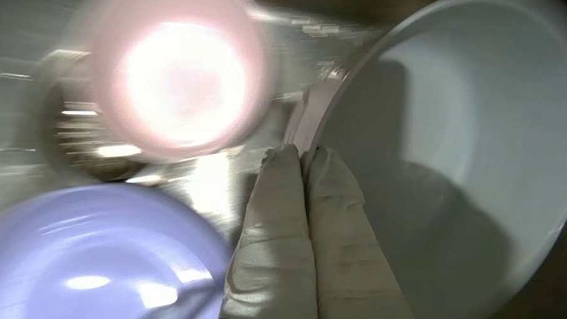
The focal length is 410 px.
The distance between the camera and the spot at pixel (27, 307) comes out to 255mm.
The range from the camera to the spot at pixel (226, 82) is 287mm.
By my estimate, the spot at pixel (197, 119) is 283mm from the camera.
The actual distance between the spot at pixel (197, 119) and the spot at pixel (43, 160) is close to 111mm.
